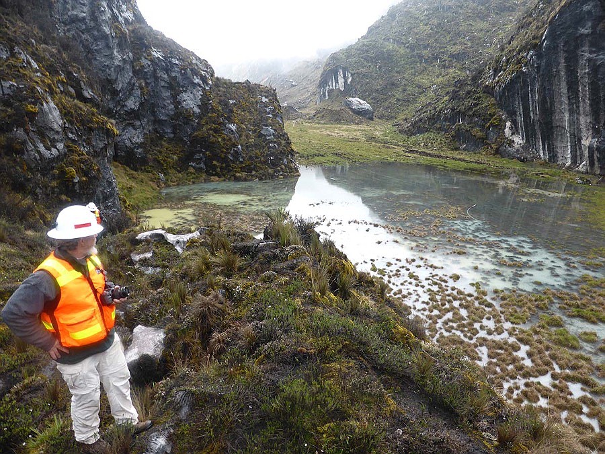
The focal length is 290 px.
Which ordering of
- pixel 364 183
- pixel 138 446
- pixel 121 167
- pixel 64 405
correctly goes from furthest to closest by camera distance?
pixel 364 183, pixel 121 167, pixel 64 405, pixel 138 446

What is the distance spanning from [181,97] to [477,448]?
39.3 metres

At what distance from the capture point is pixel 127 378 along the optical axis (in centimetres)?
318

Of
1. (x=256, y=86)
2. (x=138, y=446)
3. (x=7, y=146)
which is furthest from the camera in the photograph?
(x=256, y=86)

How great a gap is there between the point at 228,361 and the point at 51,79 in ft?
60.5

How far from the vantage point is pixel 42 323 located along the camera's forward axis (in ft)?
8.48

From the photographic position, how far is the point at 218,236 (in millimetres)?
9289

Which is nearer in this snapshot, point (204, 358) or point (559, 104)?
point (204, 358)

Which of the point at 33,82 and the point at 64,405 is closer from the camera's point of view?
the point at 64,405

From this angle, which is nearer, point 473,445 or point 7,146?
point 473,445

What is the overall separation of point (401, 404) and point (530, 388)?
222 inches

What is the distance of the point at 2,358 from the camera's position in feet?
13.0

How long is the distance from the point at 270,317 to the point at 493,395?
3990 mm

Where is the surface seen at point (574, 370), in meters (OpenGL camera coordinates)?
(7.03, -3.72, -7.56)

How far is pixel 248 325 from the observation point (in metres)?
4.69

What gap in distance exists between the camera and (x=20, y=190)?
1092cm

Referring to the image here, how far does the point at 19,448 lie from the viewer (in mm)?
3012

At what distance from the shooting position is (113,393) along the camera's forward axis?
10.1 feet

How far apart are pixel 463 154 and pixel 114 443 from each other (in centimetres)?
6754

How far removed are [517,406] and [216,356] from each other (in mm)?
6433

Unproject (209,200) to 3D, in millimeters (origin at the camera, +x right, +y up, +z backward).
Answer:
(-7962, 2242, -25016)

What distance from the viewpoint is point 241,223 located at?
61.7ft

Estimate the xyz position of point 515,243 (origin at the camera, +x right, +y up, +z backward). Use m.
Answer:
(11.88, -0.94, -16.33)
